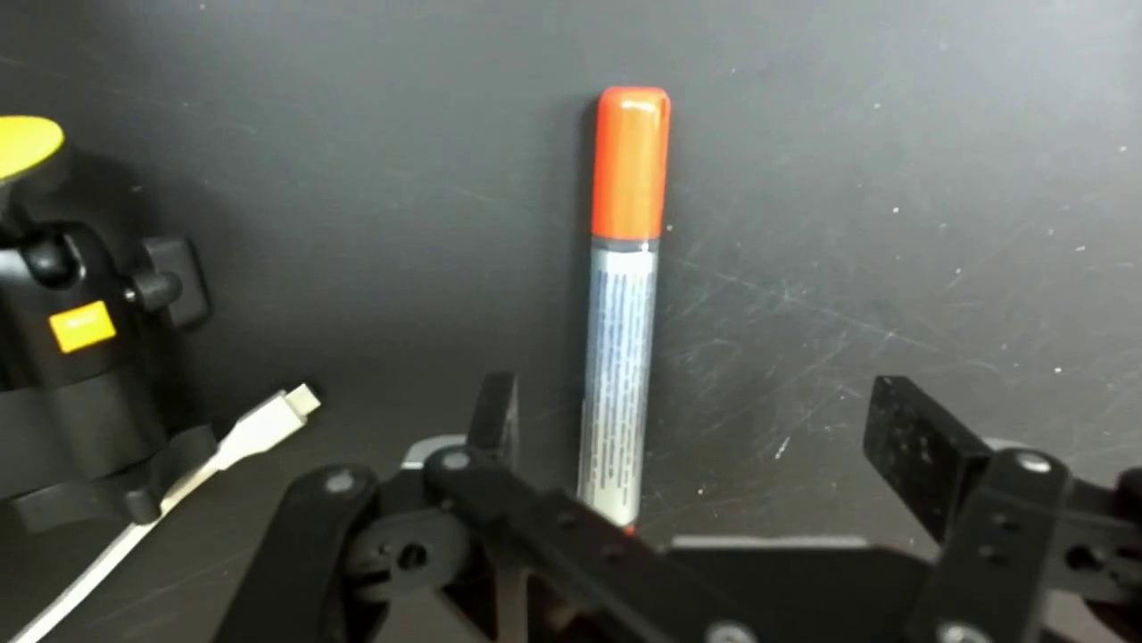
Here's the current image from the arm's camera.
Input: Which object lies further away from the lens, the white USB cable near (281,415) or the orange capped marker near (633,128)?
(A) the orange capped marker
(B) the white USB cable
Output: (B)
